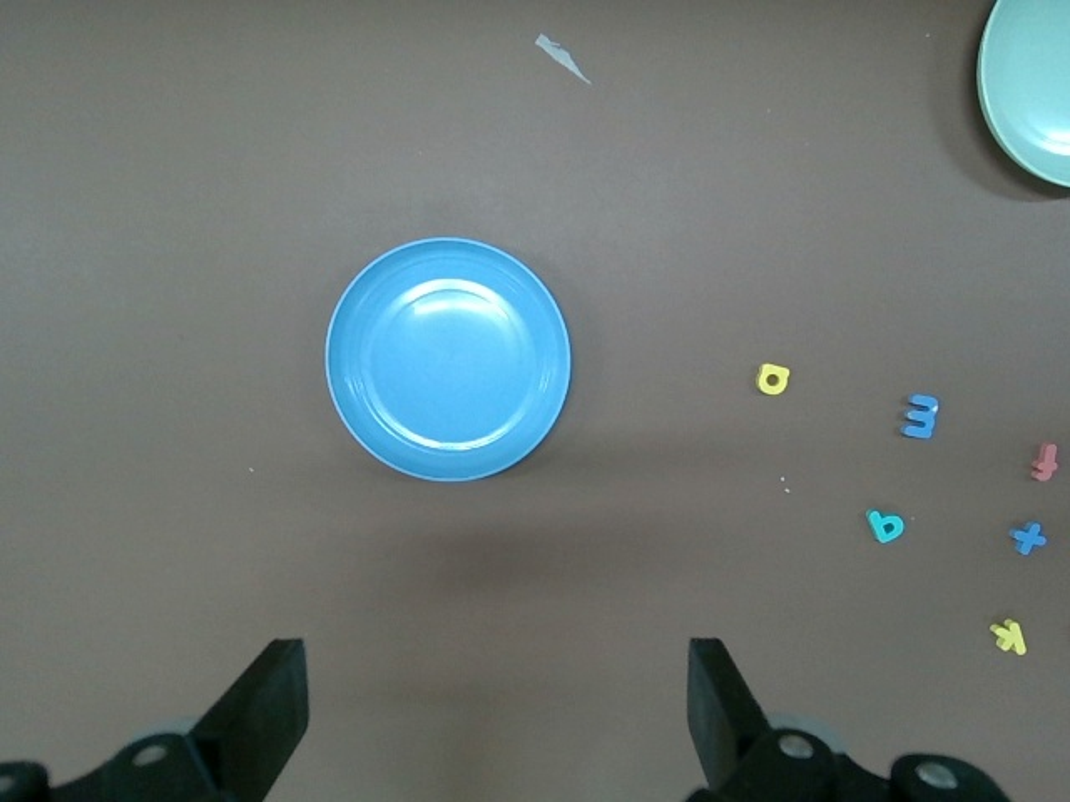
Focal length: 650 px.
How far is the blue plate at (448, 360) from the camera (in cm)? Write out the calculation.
Real span ≈ 19.8 cm
Opposite edges: (325, 359), (570, 359)
Span in pixels = 570 − 325 = 245 px
Depth = focal length × real span / span in pixels = 650 × 19.8 / 245 = 52.5 cm
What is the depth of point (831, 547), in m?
0.575
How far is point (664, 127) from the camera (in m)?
0.522
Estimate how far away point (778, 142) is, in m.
0.525
